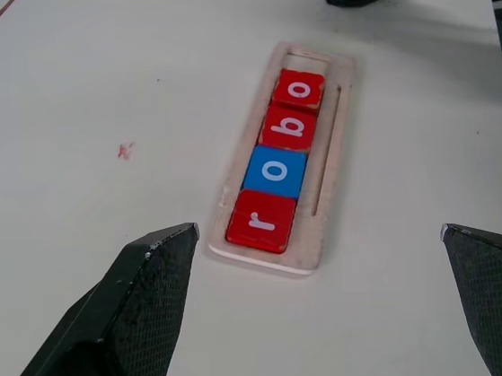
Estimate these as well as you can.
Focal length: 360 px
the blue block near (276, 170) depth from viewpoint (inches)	8
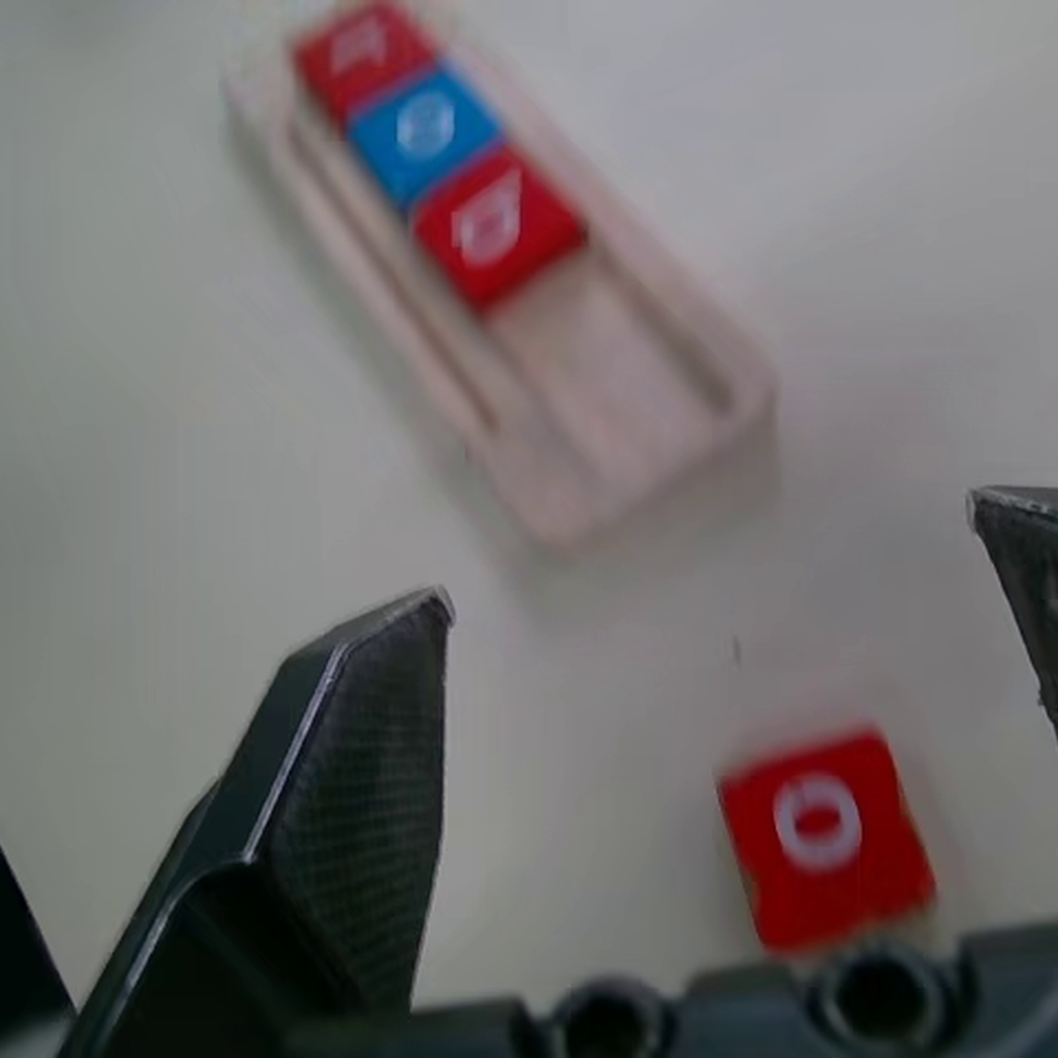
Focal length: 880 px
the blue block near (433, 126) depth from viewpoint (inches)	8
